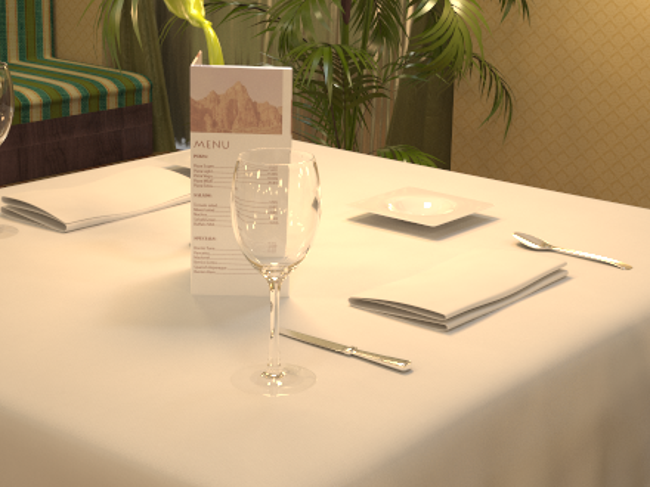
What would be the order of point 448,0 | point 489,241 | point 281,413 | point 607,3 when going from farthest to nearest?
point 607,3, point 448,0, point 489,241, point 281,413

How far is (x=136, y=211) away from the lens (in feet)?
6.23

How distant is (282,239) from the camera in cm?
124

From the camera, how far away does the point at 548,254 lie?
175cm

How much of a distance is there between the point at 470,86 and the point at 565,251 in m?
2.52

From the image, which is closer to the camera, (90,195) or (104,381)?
(104,381)

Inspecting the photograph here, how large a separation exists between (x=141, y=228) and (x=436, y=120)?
304 centimetres

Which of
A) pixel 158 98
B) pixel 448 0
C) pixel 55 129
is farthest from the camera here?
pixel 158 98

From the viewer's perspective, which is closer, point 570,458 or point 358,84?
point 570,458

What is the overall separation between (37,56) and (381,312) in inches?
185

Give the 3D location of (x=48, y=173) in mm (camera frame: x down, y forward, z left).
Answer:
(-281, 5287, 1093)

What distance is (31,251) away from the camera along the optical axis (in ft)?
5.66

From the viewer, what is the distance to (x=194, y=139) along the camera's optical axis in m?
1.52

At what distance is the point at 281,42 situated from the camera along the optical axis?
12.7 ft

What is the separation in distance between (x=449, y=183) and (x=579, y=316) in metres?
0.64

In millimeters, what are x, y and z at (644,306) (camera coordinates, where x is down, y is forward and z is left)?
(77, 1574, -389)

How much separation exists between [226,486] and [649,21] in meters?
3.34

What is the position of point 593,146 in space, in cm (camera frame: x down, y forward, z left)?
(-32, 434, -90)

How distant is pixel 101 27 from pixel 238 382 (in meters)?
4.70

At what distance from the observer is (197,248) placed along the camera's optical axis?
155cm

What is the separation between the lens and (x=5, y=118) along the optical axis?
174 cm

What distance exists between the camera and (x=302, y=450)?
1.17 m

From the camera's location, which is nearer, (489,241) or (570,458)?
(570,458)
